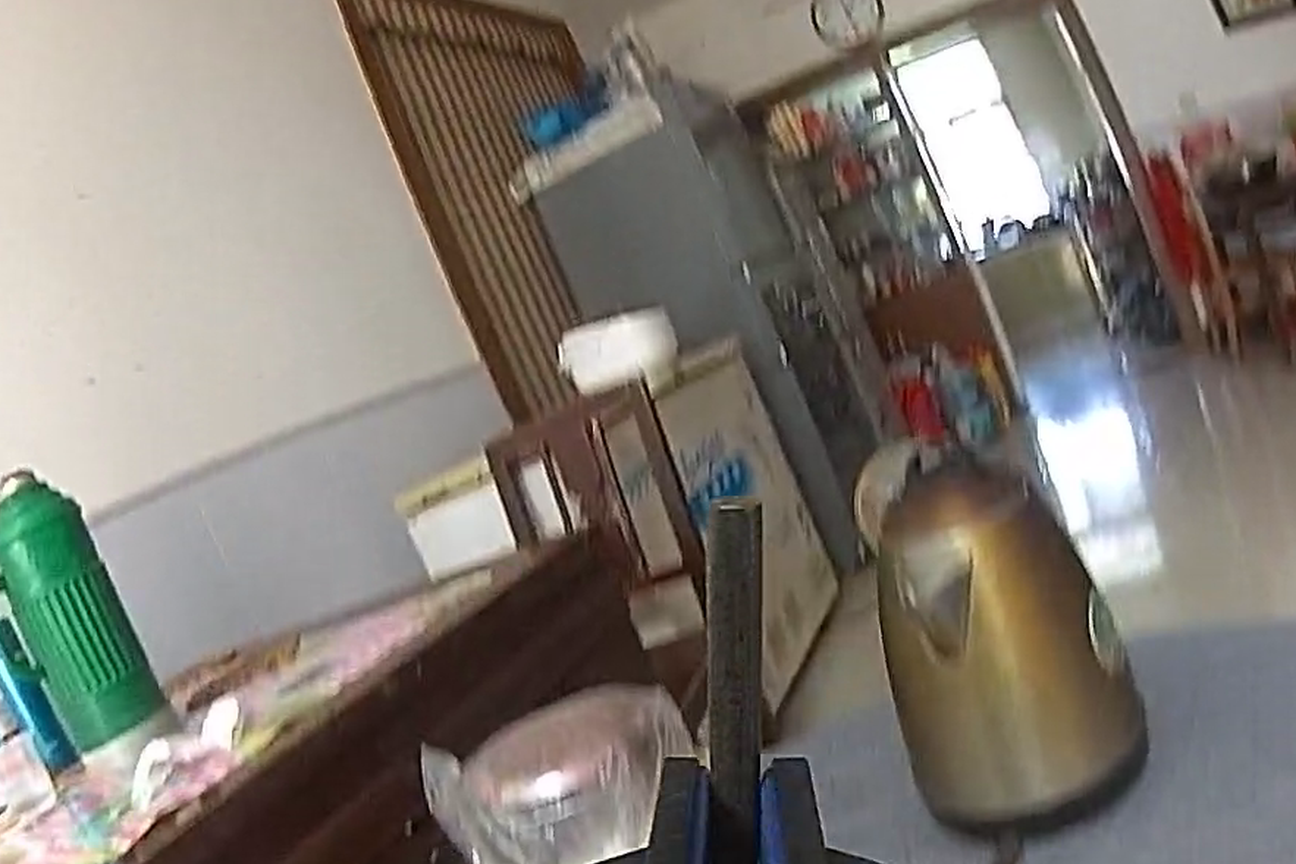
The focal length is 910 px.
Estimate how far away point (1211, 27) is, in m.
3.396
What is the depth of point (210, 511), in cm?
168.0
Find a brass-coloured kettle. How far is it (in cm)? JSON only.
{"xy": [1014, 691], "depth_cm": 49.0}
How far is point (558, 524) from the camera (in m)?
1.795
